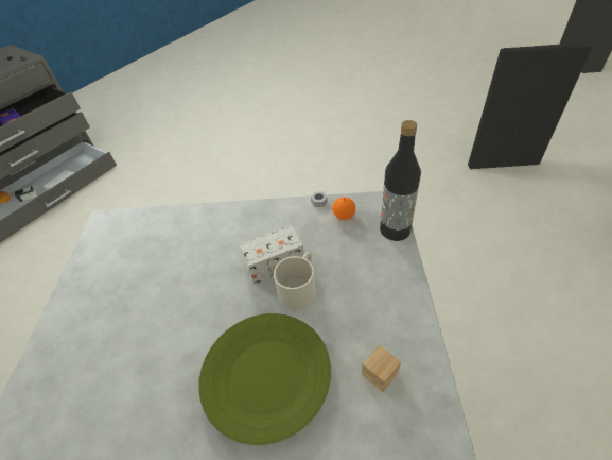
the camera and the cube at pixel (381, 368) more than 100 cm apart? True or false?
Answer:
False
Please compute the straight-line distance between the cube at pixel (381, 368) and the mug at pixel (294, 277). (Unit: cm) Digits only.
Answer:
28.8
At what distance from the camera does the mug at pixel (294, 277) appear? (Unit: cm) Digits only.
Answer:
89.5
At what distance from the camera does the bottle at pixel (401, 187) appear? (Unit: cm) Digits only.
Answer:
82.3
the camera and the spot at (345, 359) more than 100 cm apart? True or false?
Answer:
False
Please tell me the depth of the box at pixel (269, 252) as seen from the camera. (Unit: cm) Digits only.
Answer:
86.4
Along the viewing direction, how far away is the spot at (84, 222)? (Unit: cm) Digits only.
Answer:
197.8
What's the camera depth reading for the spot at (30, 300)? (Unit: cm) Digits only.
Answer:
168.6
